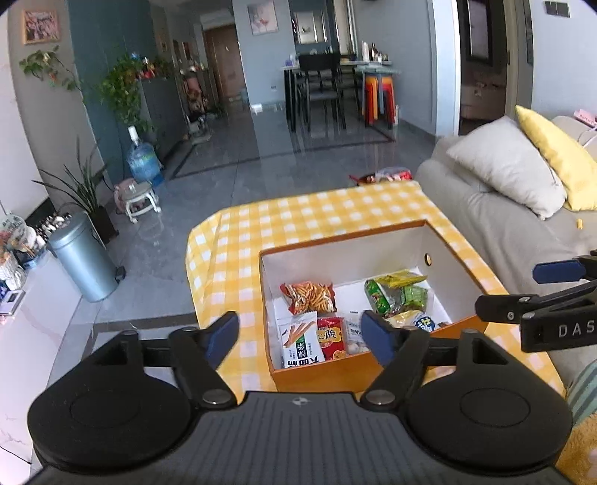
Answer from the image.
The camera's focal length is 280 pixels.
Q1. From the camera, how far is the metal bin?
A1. Roughly 1003 mm

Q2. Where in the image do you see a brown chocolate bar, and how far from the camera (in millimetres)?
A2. There isn't a brown chocolate bar in this view.

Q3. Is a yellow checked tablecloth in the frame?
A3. Yes

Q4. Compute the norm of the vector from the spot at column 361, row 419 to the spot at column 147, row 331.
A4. Roughly 1144 mm

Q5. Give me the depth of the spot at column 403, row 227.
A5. Roughly 451 mm

